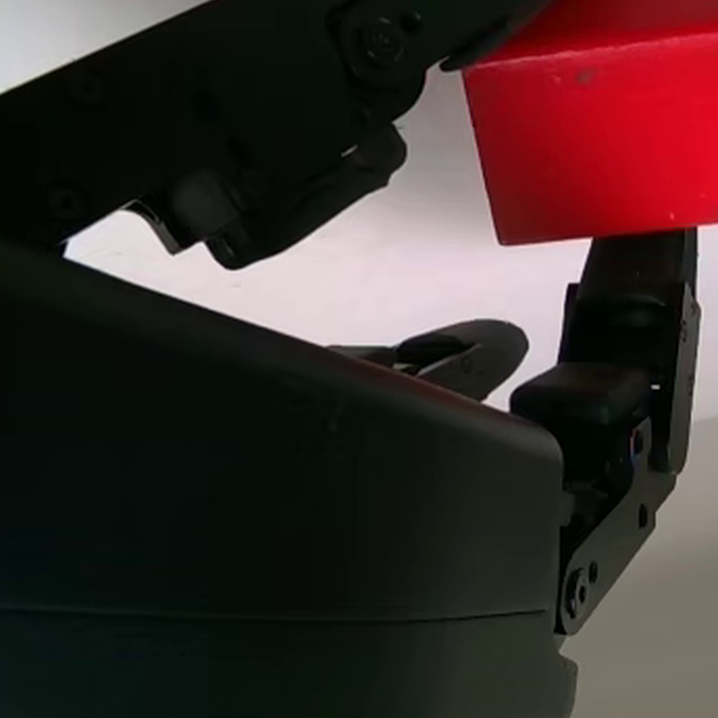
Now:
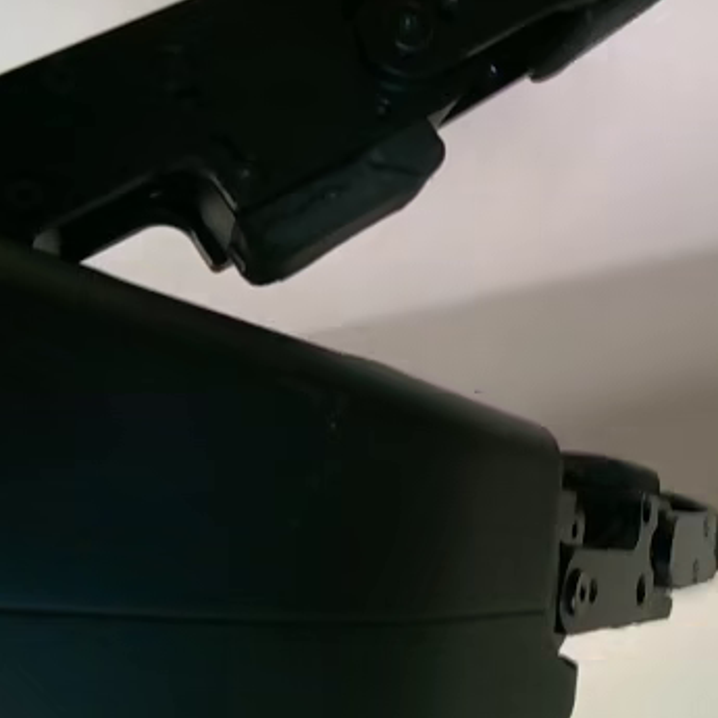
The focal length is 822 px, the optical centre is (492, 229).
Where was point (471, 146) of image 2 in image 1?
out of view
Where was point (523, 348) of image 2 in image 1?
out of view
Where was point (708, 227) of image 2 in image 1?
out of view
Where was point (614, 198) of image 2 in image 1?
out of view
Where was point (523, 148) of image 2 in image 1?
out of view
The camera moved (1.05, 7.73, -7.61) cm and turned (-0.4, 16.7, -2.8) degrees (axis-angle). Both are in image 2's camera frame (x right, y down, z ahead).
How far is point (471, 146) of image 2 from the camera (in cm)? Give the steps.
Match in image 1: out of view, so can't triangulate
Estimated depth ≈ 49.2 cm
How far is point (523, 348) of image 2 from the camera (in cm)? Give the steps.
Match in image 1: out of view, so can't triangulate
Estimated depth ≈ 96.6 cm
